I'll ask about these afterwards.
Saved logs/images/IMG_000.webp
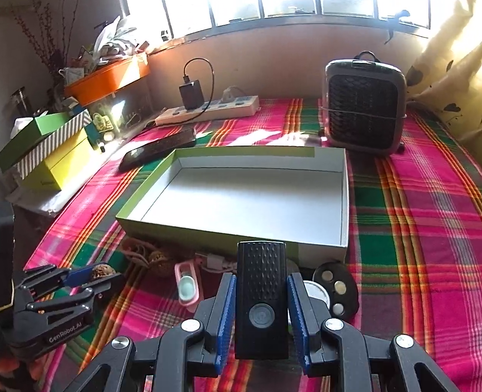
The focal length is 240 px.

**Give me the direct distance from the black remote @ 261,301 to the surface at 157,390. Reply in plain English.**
Around 7.1 cm, point to point.

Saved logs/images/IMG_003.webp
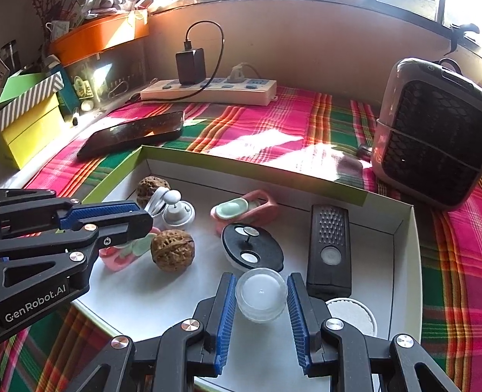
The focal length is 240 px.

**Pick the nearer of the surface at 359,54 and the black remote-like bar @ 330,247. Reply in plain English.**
Should be the black remote-like bar @ 330,247.

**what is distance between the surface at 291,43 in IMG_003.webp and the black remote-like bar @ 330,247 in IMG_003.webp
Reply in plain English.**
Straight line: 43.0 cm.

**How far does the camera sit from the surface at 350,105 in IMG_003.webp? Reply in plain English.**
Depth: 36.8 cm.

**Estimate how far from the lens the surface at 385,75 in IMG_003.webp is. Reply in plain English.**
I'd estimate 34.5 cm.

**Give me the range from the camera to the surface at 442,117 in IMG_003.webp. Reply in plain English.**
About 13.1 cm.

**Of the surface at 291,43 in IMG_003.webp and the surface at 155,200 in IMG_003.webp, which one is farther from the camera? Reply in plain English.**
Looks like the surface at 291,43 in IMG_003.webp.

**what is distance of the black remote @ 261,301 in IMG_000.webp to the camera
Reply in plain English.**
Roughly 10.6 cm.

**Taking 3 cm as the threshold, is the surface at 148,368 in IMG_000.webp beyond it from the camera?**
yep

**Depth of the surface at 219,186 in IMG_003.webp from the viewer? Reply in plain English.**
The depth is 20.2 cm.

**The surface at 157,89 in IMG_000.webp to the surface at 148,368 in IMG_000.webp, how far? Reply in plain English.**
approx 77.4 cm

